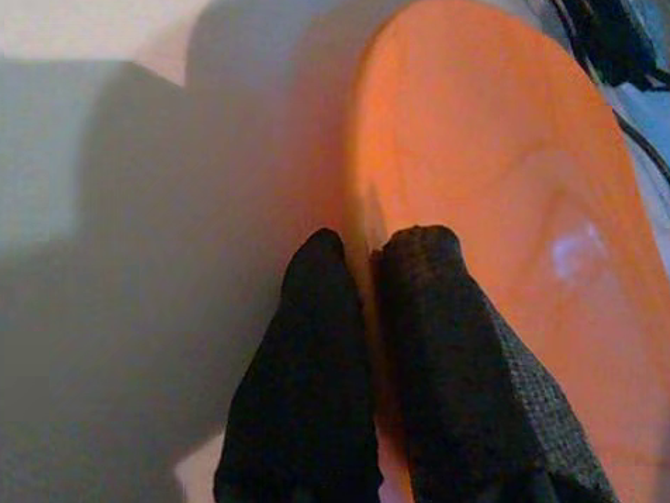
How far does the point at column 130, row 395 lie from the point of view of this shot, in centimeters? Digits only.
8.3
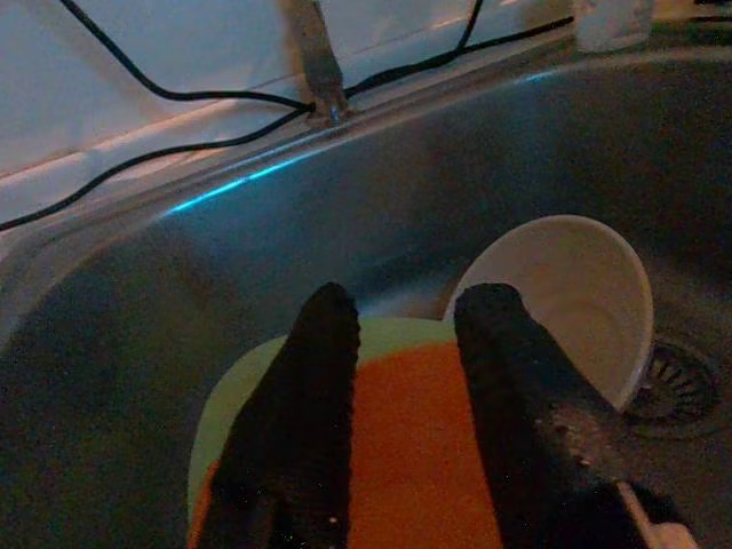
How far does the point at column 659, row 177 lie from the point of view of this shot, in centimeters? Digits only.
34.7
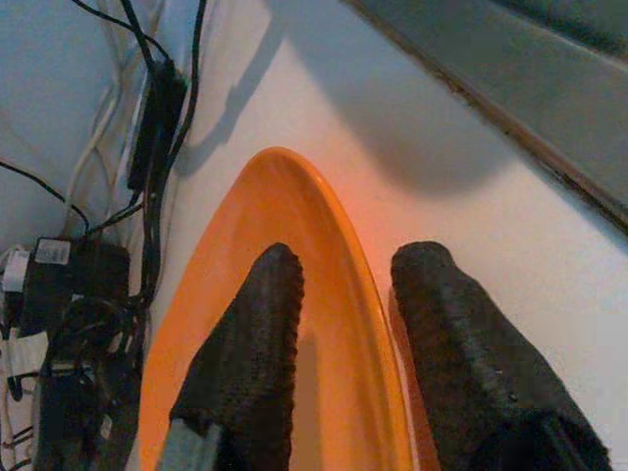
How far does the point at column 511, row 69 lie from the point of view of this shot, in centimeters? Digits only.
9.7
